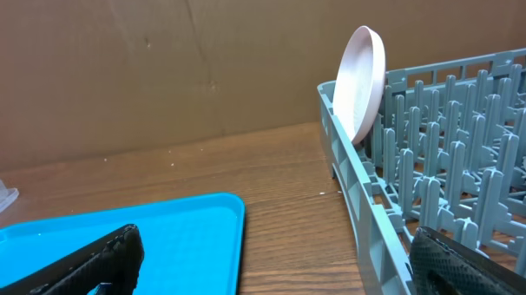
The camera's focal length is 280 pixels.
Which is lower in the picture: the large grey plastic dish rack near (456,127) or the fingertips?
The fingertips.
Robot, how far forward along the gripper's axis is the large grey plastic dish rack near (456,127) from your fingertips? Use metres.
Approximately 0.289 m.
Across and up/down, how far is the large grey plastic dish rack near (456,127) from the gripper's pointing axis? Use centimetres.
24.9 cm to the right, then 7.6 cm down.
